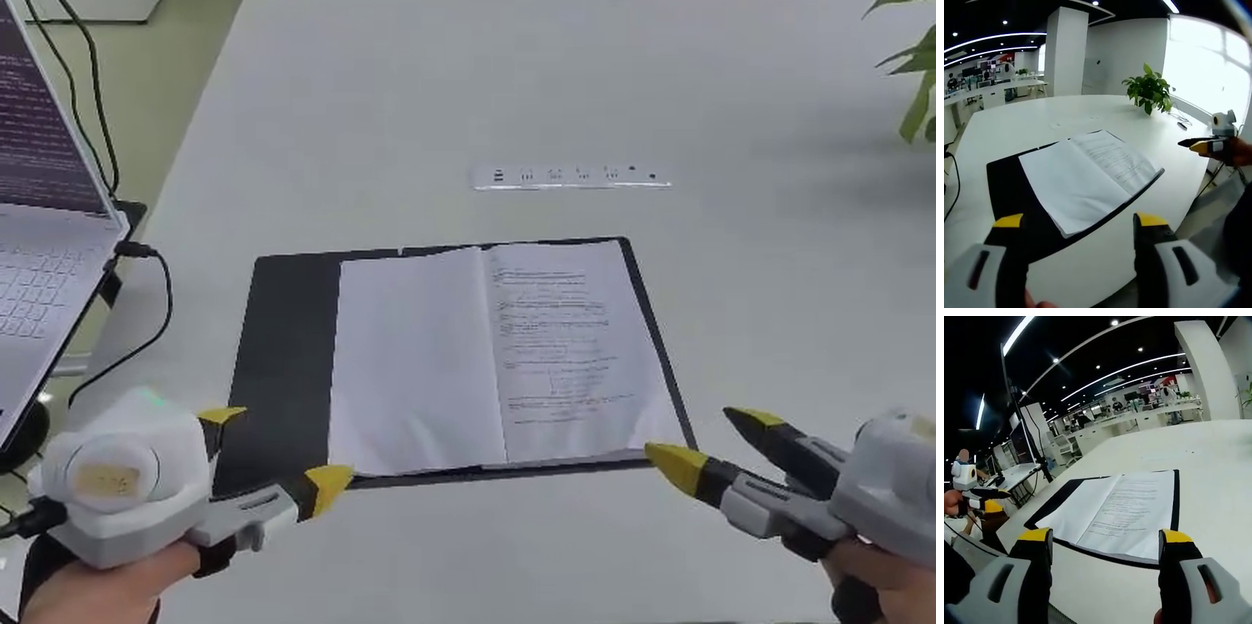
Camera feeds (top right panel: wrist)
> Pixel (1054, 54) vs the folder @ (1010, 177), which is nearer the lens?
The folder @ (1010, 177)
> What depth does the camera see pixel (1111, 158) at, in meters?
0.43 meters
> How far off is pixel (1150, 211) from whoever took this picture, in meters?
0.29 meters
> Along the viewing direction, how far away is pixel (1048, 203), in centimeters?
27 centimeters
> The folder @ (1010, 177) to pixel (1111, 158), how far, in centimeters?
30 centimeters
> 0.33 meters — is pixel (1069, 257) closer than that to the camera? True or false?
True
